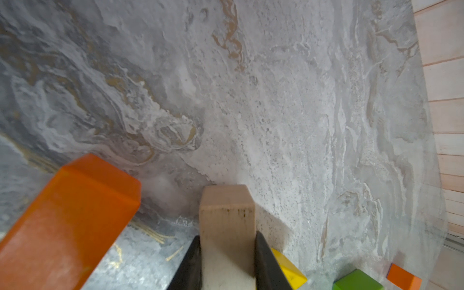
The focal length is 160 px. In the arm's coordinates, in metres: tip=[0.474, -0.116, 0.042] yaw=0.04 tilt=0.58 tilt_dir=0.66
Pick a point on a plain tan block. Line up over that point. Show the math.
Plain tan block: pixel (228, 222)
Where the gripper would land: (227, 240)
Offset right in the picture ≈ -0.006 m
Offset up in the picture ≈ 0.018 m
Picture right, in the arm's axes = (cos(yaw), sin(yaw)) = (cos(0.04), sin(0.04)) = (0.999, 0.040)
Picture up, in the arm's axes = (-sin(yaw), cos(yaw)) = (-0.040, 0.999)
Move = offset right · picture right + offset up · picture up = -0.006 · (0.999, 0.040) + 0.018 · (-0.040, 0.999) = (-0.007, 0.018) m
New position = tip + move = (0.474, -0.116) + (-0.007, 0.018) = (0.467, -0.098) m
Distance to move = √((-0.007)² + 0.018²) = 0.019 m
Lined up before the move (within 0.02 m)? 0.019 < 0.02, so yes
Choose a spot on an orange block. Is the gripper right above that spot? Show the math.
Orange block: pixel (55, 245)
Where the gripper would land: (227, 240)
Offset right in the picture ≈ -0.071 m
Offset up in the picture ≈ 0.023 m (measured in the arm's xy plane; from this camera angle, the point appears below the landing spot)
Picture right, in the arm's axes = (cos(yaw), sin(yaw)) = (cos(0.04), sin(0.04)) = (0.999, 0.040)
Picture up, in the arm's axes = (-sin(yaw), cos(yaw)) = (-0.040, 0.999)
Move = offset right · picture right + offset up · picture up = -0.071 · (0.999, 0.040) + 0.023 · (-0.040, 0.999) = (-0.072, 0.020) m
New position = tip + move = (0.474, -0.116) + (-0.072, 0.020) = (0.402, -0.096) m
Distance to move = √((-0.072)² + 0.020²) = 0.075 m
Lined up (within 0.02 m)? 0.075 ≥ 0.02, so no
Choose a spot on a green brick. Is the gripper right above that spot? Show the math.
Green brick: pixel (356, 281)
Where the gripper would land: (227, 240)
Offset right in the picture ≈ 0.193 m
Offset up in the picture ≈ -0.126 m
Picture right, in the arm's axes = (cos(yaw), sin(yaw)) = (cos(0.04), sin(0.04)) = (0.999, 0.040)
Picture up, in the arm's axes = (-sin(yaw), cos(yaw)) = (-0.040, 0.999)
Move = offset right · picture right + offset up · picture up = 0.193 · (0.999, 0.040) + (-0.126) · (-0.040, 0.999) = (0.198, -0.118) m
New position = tip + move = (0.474, -0.116) + (0.198, -0.118) = (0.672, -0.234) m
Distance to move = √(0.198² + (-0.118)²) = 0.230 m
Lined up (within 0.02 m)? 0.230 ≥ 0.02, so no
